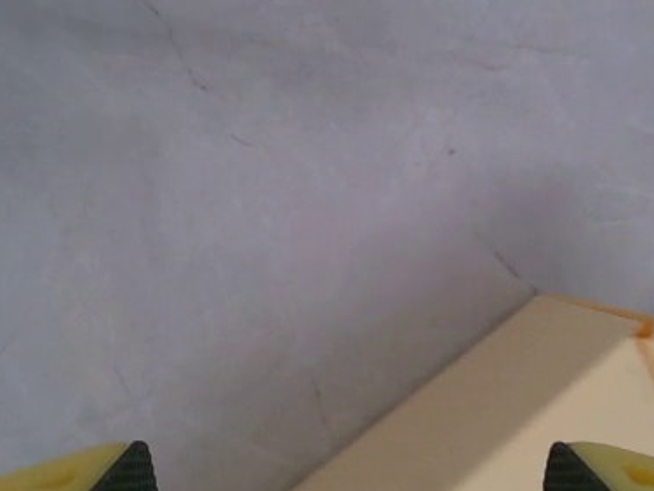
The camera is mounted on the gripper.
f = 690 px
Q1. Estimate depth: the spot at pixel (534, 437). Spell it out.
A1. one hundred forty-eight millimetres

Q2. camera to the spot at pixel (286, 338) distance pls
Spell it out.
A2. one hundred sixty-four millimetres

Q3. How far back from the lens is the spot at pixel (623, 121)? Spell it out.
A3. one hundred eighty-nine millimetres

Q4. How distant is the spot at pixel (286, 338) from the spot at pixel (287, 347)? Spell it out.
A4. two millimetres

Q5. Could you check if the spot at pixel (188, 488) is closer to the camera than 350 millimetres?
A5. yes

